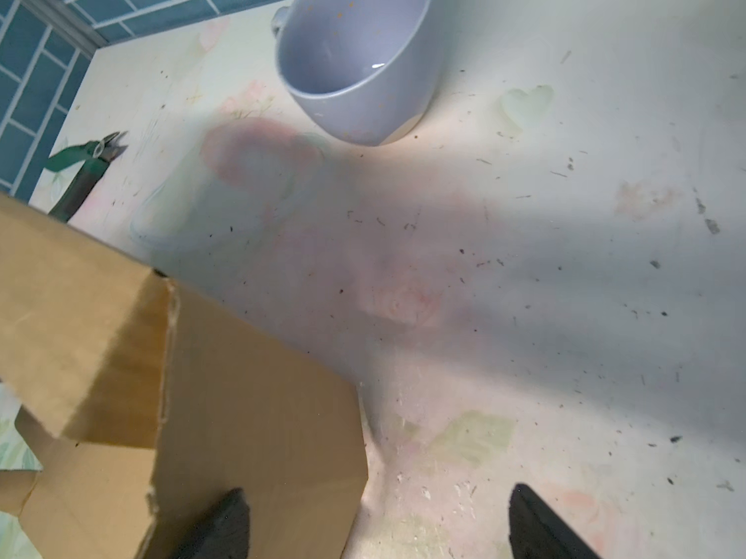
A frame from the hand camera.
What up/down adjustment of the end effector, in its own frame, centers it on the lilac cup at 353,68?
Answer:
up by 13.2 centimeters
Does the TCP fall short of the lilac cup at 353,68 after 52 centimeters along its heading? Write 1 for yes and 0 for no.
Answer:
0
